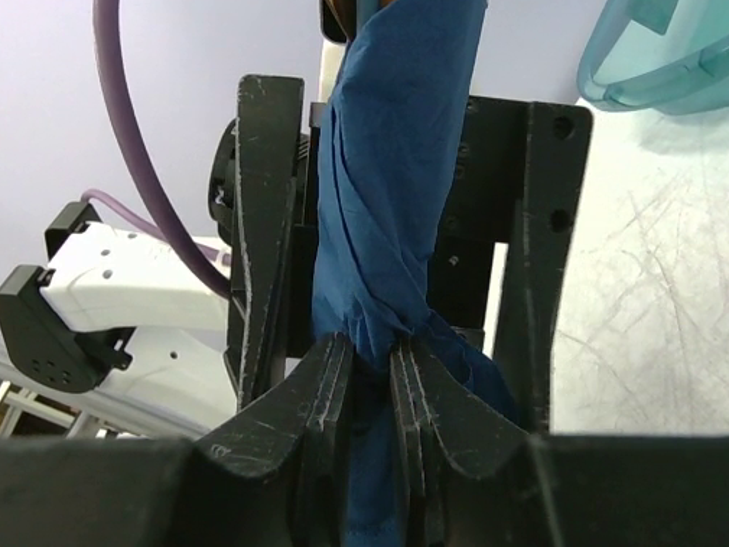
Judging by depth only, is pixel 391,145 nearer to the viewer than pixel 614,0? Yes or no?
Yes.

Say the depth of pixel 575,368. Report lengths in millimetres.
484 millimetres.

Work out how far pixel 347,248 is from the camera's viewpoint. Report lengths in millimetres.
124 millimetres.

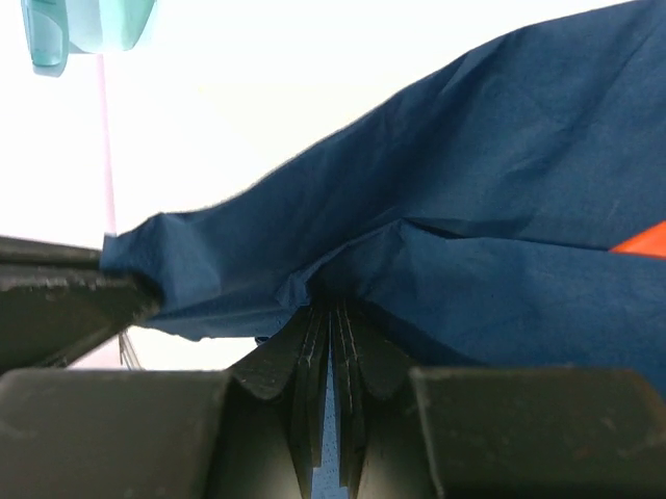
Judging by depth only, is pixel 230,137 nearer to the viewer than pixel 87,289? Yes or no?
No.

Say the depth of pixel 118,89. Report lengths in millimetres.
493 millimetres.

Work out how far pixel 535,84 is from the camera's viewpoint. Report lengths in millimetres.
91 millimetres.

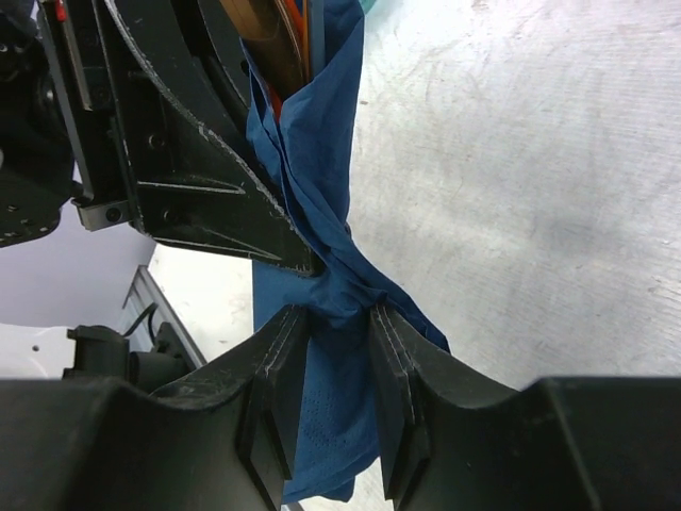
Judging by depth only, is pixel 378,177 nearer to the viewer than pixel 548,115? Yes or no?
No.

Say the depth of pixel 674,167. Report lengths in millimetres.
218 millimetres.

Work out how far pixel 453,314 is from the camera's viewpoint. Report lengths in millimetres.
292 millimetres.

